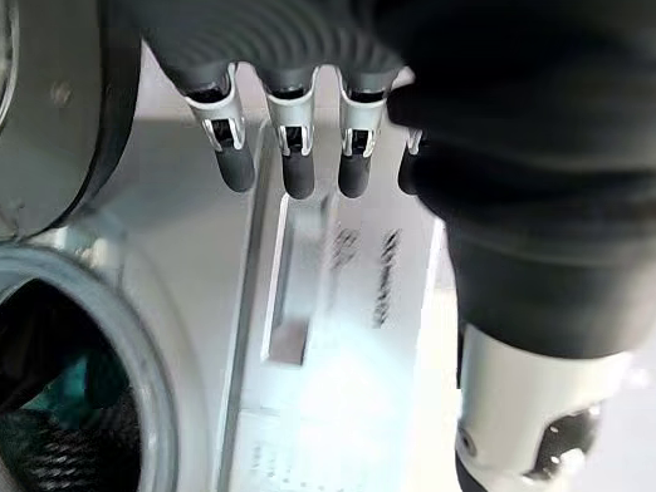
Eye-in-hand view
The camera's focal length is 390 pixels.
**Which of the surface at [215, 84] or the surface at [192, 419] is the shorter distance from the camera?
(1) the surface at [215, 84] (2) the surface at [192, 419]**
1

**Which of the surface at [33, 121] or the surface at [164, 334] is the shorter distance from the camera?
(1) the surface at [33, 121] (2) the surface at [164, 334]**
1

**Guess how far the surface at [334, 338] is from the lens.
(1) 173 mm (2) 278 mm (3) 448 mm**
2

